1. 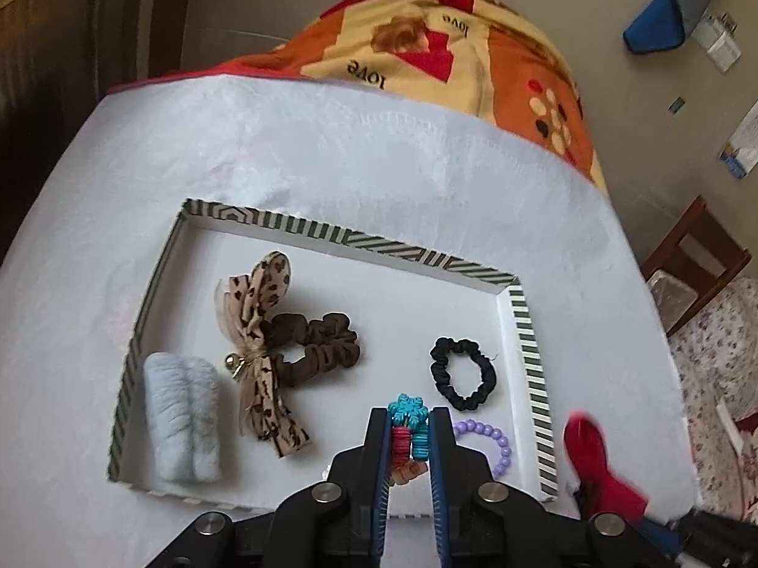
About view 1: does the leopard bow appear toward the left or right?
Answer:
left
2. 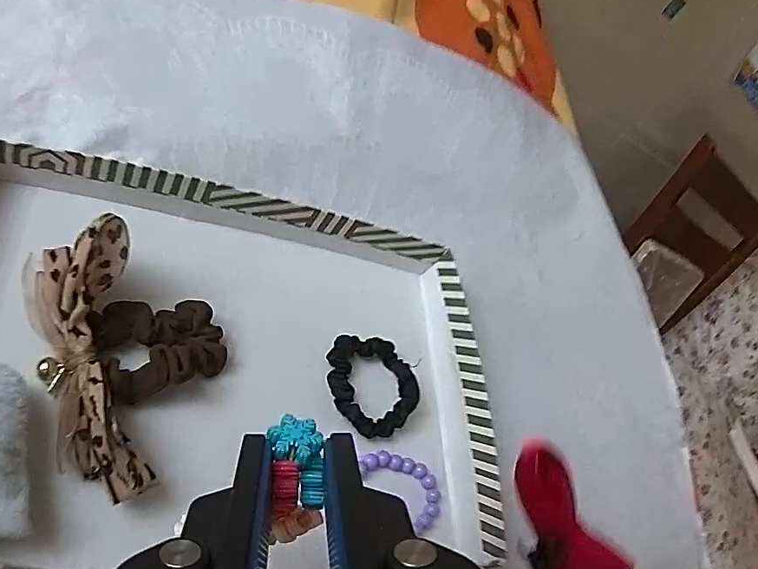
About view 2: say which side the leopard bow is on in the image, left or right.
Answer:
left
